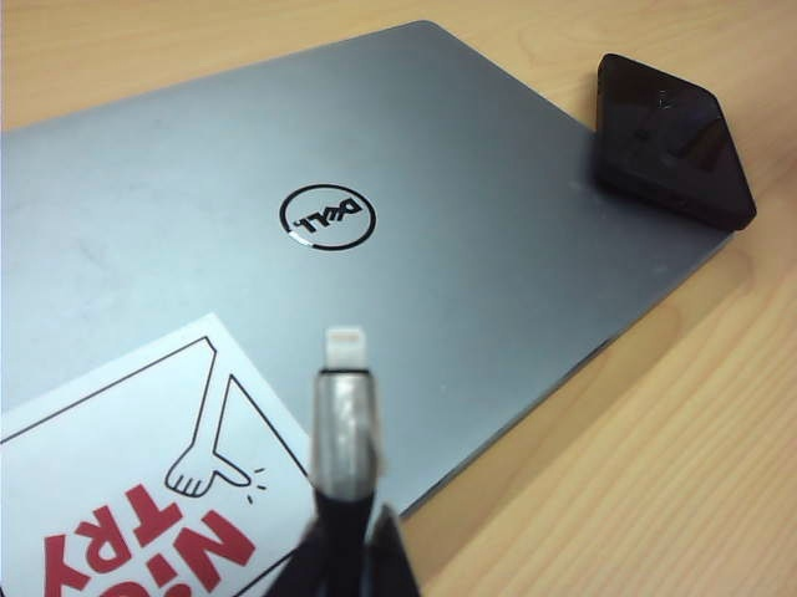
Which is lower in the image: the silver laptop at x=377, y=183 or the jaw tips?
the jaw tips

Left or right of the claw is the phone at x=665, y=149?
right

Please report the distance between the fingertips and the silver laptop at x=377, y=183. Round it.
19cm

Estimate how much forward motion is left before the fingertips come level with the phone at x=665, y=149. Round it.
23cm

